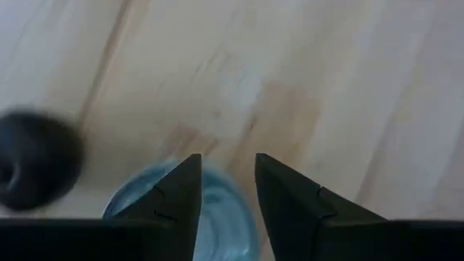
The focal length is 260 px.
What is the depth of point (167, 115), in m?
0.174
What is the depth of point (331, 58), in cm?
17.5
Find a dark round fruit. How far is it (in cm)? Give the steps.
Position in the image: (17, 160)
Endpoints: (4, 204), (30, 112)
Apparent size = √((30 - 4)² + (204 - 112)²) = 96 px
Physical size ≈ 4.9 cm
Distance = focal length × physical size / apparent size = 260 × 4.9 / 96 = 13.3 cm
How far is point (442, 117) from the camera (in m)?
0.176
